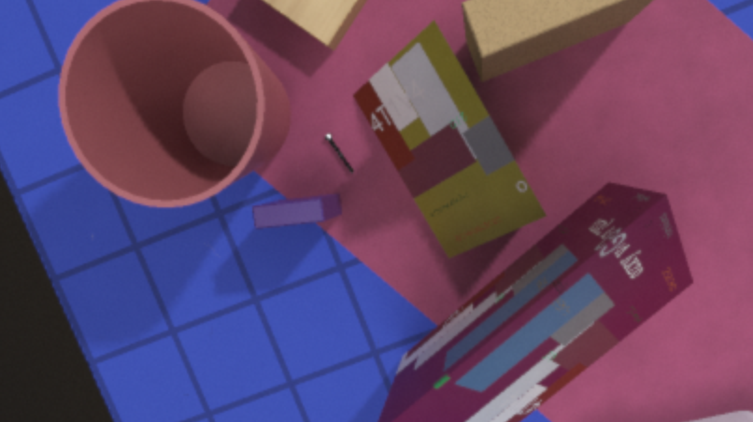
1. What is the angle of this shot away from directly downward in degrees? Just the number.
8
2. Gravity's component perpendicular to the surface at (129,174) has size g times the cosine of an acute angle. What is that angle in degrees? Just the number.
83
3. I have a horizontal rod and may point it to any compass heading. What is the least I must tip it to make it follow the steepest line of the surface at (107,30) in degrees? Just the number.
82
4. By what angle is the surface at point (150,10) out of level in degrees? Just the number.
82
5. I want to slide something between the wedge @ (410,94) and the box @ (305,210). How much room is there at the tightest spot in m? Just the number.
0.035
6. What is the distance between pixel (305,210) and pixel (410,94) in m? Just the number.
0.081
